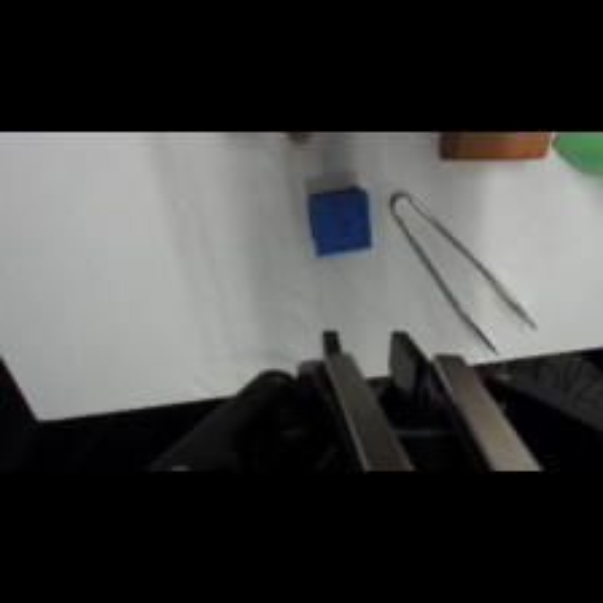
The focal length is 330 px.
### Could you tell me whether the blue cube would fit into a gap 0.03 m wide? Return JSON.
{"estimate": false}

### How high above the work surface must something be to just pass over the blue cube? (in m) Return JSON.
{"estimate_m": 0.051}

